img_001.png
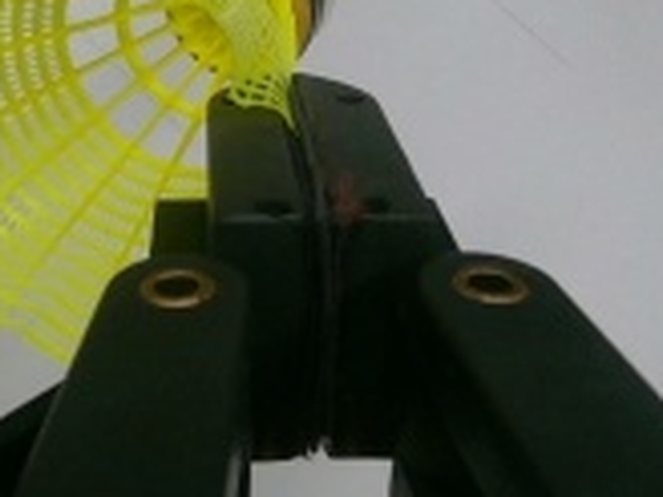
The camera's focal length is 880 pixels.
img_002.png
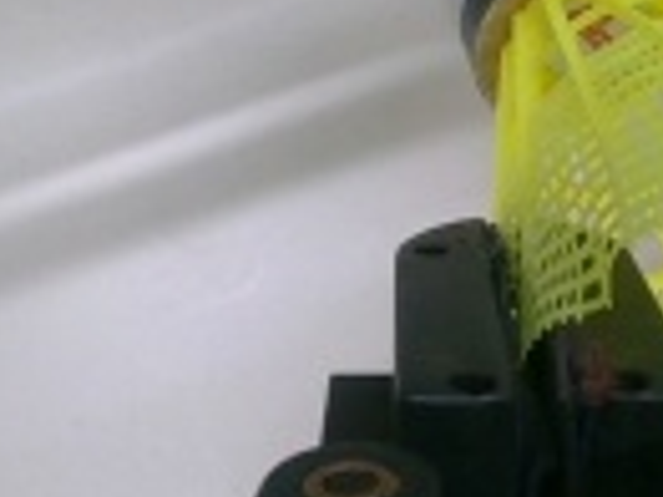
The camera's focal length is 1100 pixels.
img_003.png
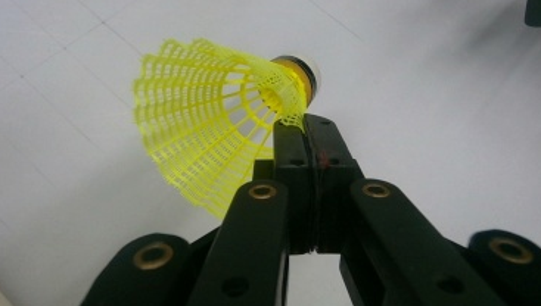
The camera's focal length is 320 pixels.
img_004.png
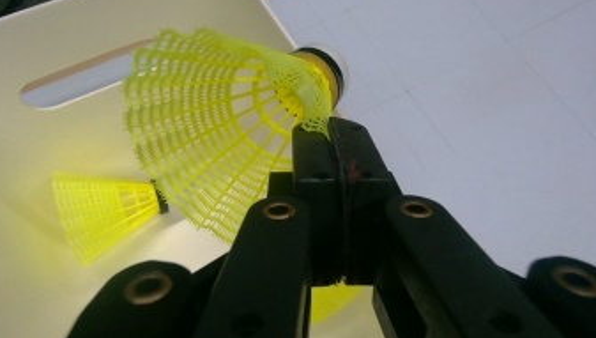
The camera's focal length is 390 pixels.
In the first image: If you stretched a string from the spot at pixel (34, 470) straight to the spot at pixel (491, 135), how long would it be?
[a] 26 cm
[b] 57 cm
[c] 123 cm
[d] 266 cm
a
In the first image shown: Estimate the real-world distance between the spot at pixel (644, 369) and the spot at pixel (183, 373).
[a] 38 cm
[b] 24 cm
b
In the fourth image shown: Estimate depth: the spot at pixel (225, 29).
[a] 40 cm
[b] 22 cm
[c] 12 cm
b
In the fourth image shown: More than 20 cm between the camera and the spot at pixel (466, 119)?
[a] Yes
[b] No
a
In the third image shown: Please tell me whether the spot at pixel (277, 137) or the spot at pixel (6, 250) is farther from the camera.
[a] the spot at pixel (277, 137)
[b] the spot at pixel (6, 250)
b
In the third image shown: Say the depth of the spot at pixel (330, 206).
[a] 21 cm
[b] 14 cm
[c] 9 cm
c
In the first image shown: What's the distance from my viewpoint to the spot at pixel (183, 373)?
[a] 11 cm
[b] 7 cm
b
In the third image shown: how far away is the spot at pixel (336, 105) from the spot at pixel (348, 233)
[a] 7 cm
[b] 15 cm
b
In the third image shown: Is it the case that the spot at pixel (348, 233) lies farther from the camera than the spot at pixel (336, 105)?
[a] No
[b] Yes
a
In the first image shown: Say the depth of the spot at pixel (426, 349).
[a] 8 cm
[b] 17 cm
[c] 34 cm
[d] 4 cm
a
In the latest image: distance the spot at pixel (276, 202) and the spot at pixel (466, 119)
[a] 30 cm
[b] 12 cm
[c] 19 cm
a
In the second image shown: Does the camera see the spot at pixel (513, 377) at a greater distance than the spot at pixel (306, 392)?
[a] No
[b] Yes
a
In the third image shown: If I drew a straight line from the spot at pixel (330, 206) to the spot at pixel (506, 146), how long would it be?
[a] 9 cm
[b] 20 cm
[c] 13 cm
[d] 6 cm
b
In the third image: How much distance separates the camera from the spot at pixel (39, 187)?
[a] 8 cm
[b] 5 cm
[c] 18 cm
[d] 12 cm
c
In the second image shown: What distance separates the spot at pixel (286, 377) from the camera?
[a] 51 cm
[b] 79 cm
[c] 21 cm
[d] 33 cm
c
